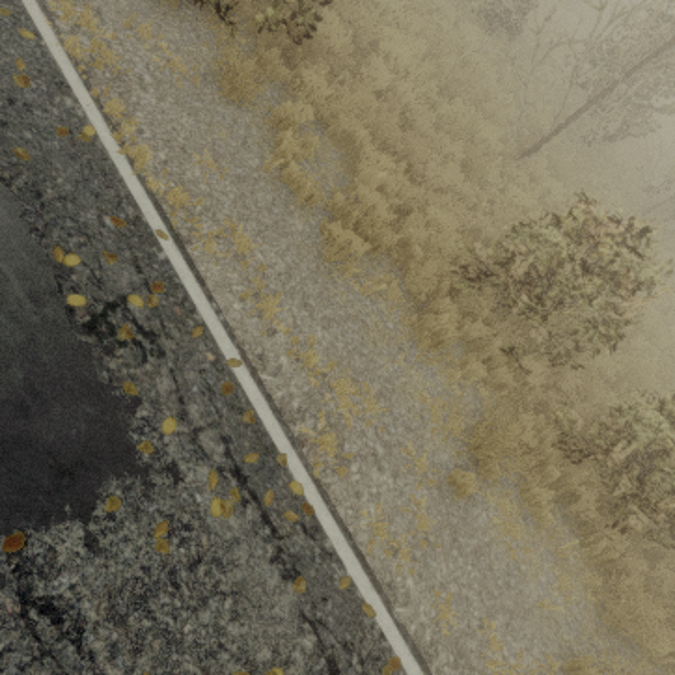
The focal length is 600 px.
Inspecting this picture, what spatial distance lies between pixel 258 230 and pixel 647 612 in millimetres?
6205

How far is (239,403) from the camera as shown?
5391 mm

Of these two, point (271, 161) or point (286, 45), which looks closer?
point (271, 161)

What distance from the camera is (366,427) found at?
6.49 m

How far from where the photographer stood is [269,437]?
546 centimetres

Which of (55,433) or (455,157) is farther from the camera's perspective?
(455,157)

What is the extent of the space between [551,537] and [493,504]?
98 cm

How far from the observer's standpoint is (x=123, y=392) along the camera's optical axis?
15.3ft

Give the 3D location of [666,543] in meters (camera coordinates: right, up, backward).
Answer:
(4.23, -2.67, -8.34)

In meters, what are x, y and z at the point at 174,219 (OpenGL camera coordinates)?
(-1.67, 1.21, -5.89)

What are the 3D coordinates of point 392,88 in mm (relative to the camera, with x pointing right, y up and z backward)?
(902, 4276, -10237)

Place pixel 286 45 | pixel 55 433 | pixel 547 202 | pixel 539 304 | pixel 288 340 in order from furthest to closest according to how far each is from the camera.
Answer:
pixel 547 202 > pixel 286 45 > pixel 539 304 > pixel 288 340 > pixel 55 433

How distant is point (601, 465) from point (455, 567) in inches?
129

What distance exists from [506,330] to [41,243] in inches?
264

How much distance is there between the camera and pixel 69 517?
3993mm

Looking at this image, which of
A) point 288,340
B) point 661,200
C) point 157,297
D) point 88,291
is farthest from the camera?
point 661,200

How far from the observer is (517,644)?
655 cm

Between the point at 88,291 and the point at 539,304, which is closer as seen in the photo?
the point at 88,291

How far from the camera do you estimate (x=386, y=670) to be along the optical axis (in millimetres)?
5181

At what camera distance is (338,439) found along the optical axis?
6175mm

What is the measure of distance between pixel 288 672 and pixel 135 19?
721cm

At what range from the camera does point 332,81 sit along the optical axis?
9.40 meters

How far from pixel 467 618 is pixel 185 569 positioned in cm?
325
